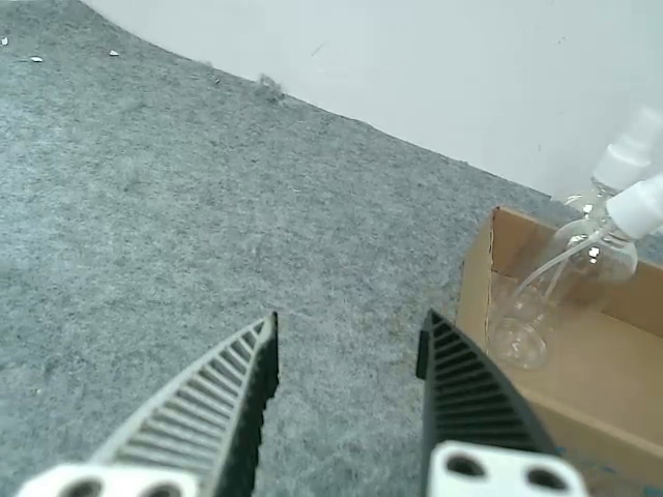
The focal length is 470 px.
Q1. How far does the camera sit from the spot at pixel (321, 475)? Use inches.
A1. About 8.8 in from the camera.

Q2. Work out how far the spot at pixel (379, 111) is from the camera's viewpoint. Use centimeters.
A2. The spot at pixel (379, 111) sits about 55.2 cm away.

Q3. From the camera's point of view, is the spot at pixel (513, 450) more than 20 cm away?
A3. No.

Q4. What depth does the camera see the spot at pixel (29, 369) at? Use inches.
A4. I'd estimate 9.4 in.

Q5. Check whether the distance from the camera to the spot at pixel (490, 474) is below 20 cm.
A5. Yes.

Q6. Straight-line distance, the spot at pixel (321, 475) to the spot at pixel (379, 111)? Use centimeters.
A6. I get 43.4 cm.

